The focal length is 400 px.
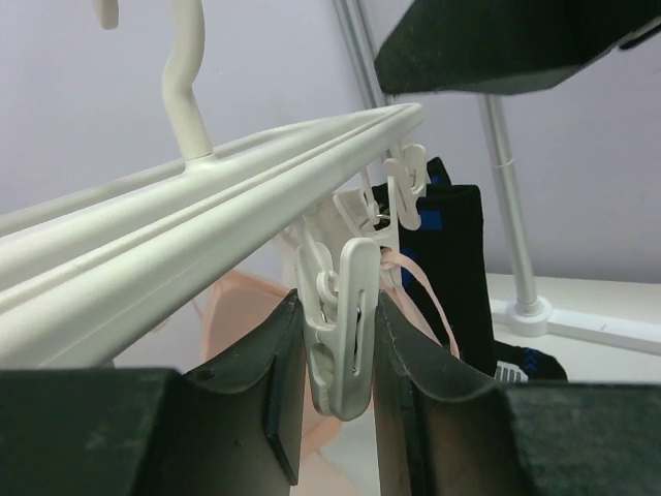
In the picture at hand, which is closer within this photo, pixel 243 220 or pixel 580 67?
pixel 243 220

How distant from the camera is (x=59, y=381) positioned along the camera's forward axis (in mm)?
34

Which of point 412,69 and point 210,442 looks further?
point 412,69

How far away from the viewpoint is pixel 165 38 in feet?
1.309

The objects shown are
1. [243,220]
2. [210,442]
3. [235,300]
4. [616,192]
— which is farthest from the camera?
[616,192]

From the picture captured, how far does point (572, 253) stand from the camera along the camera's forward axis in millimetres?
619

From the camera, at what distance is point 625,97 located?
47.9 centimetres

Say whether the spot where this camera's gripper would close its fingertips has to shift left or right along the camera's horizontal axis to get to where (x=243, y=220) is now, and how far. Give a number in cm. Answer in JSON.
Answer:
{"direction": "left", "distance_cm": 2.4}

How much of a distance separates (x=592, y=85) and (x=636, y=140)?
0.290 ft

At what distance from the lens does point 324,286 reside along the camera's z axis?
12.1 centimetres

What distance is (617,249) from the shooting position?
578mm

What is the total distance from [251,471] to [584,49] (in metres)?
0.168

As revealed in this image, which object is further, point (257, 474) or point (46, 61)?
point (46, 61)

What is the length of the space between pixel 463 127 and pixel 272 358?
599 millimetres

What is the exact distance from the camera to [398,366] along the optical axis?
0.264 ft

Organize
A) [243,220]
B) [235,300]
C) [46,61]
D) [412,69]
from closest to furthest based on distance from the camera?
[243,220] < [412,69] < [235,300] < [46,61]

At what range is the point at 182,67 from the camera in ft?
0.471

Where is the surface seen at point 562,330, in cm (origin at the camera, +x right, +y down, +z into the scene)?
(29.8, 10.7, 52.6)

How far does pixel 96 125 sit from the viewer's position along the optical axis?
1.162 feet

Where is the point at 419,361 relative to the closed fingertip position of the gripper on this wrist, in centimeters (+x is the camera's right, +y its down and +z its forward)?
(1.7, 0.4, -6.6)

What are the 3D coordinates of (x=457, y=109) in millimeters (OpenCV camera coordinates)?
(181, -208, 599)

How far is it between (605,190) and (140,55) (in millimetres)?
589

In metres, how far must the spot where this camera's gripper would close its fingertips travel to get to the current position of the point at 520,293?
0.462

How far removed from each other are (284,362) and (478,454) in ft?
0.168

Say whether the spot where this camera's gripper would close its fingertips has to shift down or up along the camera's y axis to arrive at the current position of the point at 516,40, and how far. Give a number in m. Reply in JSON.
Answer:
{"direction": "up", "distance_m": 0.090}

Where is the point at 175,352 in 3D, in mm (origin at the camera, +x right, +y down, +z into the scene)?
(-172, 111, 429)

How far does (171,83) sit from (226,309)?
0.487 ft
